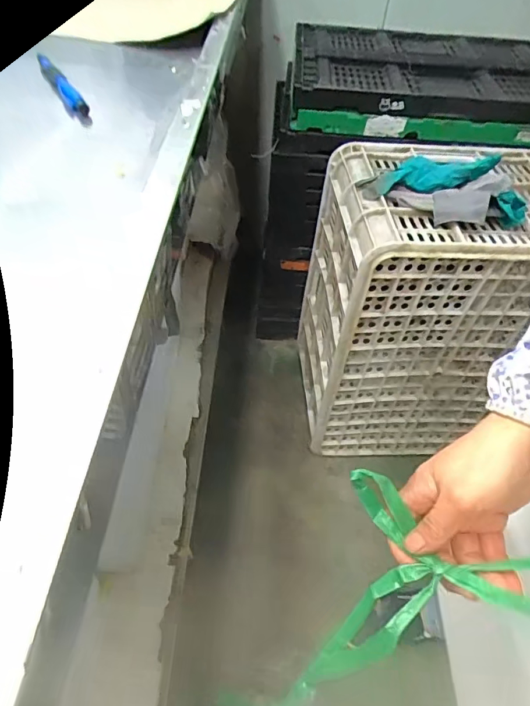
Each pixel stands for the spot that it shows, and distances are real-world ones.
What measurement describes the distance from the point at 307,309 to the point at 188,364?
1.118ft

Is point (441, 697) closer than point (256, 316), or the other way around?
point (441, 697)

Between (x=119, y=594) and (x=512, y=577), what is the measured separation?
0.56 meters

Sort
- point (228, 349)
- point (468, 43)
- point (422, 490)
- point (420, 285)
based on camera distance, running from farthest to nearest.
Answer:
point (228, 349)
point (468, 43)
point (420, 285)
point (422, 490)

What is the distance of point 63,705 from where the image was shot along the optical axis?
571 mm

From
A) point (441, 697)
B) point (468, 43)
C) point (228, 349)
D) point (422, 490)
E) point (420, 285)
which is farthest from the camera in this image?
point (228, 349)

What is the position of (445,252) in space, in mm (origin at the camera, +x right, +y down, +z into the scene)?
(257, -144, 657)

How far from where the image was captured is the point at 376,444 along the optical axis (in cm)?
108.7

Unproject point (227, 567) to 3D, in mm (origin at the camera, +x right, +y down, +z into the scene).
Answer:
(-70, 399, 857)

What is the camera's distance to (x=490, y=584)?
0.970 ft

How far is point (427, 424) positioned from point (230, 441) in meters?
0.46

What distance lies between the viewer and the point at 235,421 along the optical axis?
114.3 cm

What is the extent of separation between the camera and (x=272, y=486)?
1.02 meters

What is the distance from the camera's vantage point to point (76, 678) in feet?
1.95

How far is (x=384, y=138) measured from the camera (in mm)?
865

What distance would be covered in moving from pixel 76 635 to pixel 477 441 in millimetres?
597

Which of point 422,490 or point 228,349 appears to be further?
point 228,349

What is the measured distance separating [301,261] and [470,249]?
1.770ft

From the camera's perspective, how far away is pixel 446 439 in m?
1.13

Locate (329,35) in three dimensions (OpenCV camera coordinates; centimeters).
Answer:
(13.2, -65.0, 94.4)

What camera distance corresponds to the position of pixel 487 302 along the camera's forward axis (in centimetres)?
75.9

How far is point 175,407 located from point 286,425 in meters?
0.38
